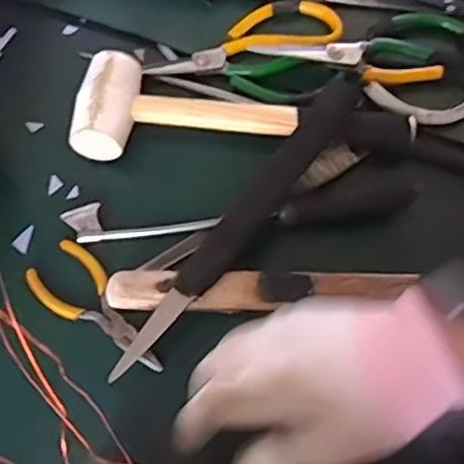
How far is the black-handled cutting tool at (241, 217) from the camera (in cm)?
44.9
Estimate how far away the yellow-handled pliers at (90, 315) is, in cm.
44.8
